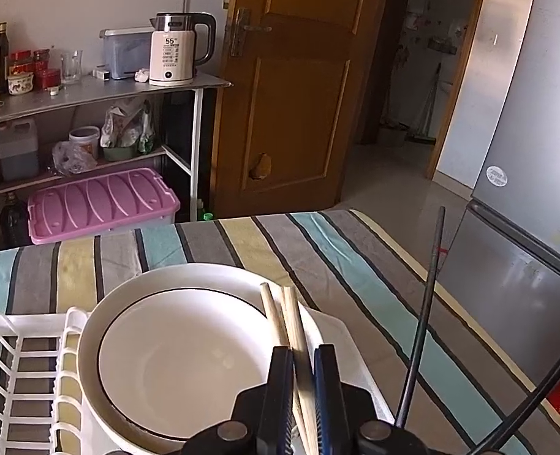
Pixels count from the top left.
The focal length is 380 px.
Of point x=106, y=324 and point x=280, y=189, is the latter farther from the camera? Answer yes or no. Yes.
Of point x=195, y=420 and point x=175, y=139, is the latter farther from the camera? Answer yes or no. Yes.
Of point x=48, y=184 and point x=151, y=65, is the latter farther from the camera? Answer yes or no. No.
